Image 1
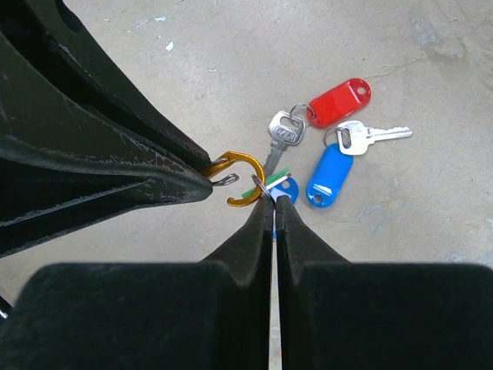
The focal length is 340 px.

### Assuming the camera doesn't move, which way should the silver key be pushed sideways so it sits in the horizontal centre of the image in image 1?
Left.

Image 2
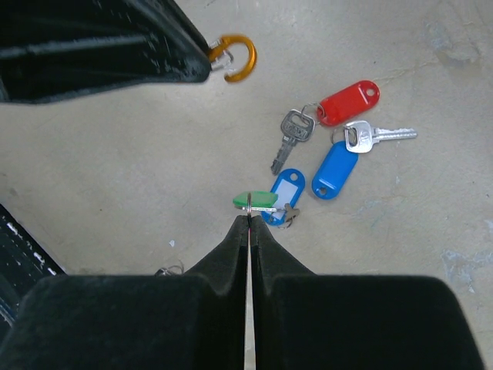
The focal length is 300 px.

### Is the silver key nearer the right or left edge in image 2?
Right.

